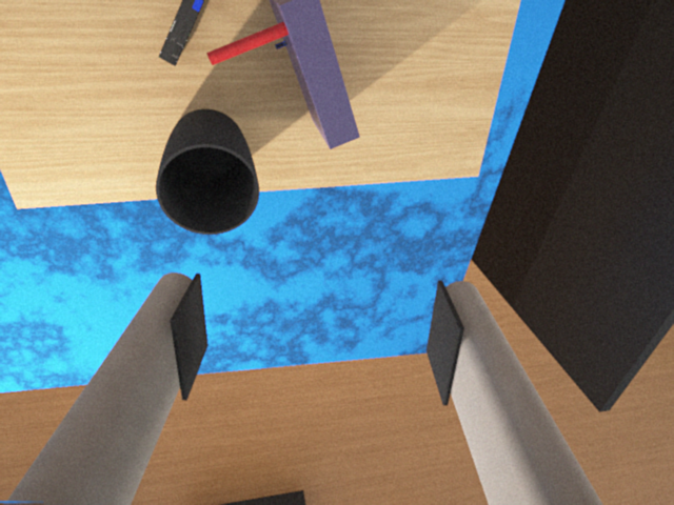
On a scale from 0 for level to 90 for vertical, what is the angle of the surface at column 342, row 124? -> 0 deg
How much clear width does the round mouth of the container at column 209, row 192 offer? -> 77 millimeters
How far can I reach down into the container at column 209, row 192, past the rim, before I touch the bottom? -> 107 millimeters
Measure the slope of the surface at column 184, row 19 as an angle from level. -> 0 deg
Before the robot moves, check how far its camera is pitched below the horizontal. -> 53 deg
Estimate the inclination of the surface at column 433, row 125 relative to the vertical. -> 90 deg
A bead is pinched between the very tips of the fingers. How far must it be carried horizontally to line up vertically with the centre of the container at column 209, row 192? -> 93 millimeters
